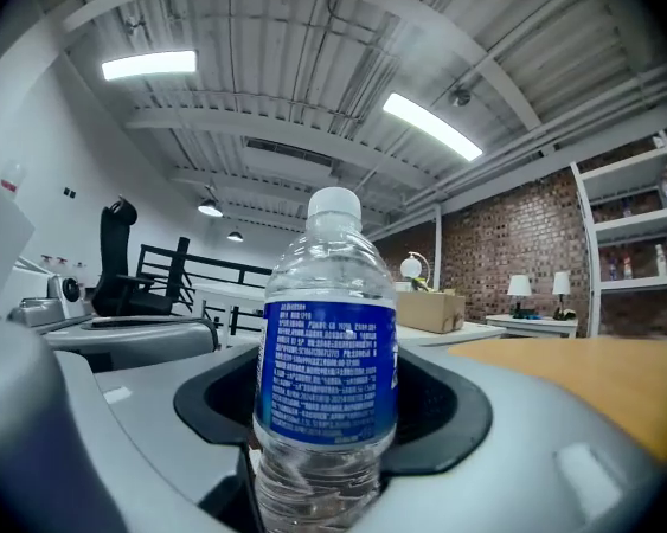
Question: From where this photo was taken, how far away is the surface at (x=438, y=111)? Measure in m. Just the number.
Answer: 1.56

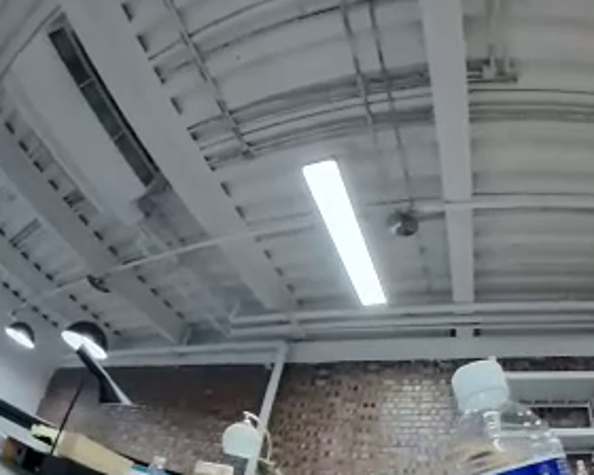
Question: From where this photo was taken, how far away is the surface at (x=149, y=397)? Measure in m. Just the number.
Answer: 4.16

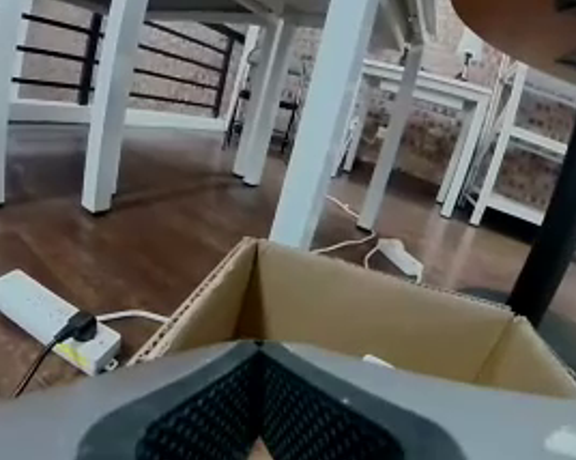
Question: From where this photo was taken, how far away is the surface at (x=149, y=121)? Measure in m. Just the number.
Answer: 2.29

